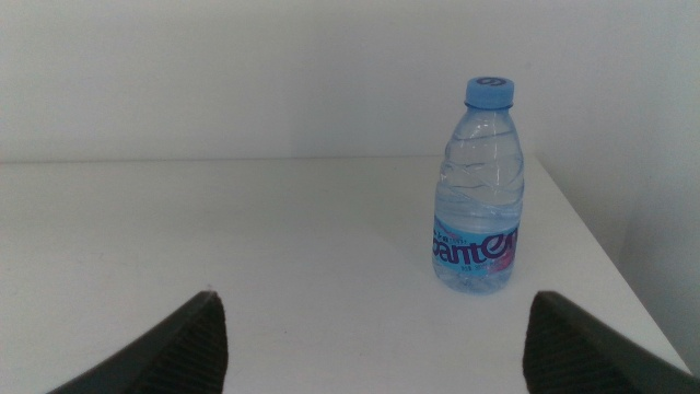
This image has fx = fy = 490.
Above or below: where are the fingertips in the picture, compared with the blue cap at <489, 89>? below
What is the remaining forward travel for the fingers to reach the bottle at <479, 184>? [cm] 24.4 centimetres
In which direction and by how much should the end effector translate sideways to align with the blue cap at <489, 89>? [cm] right: 8.8 centimetres
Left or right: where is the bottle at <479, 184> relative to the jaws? right
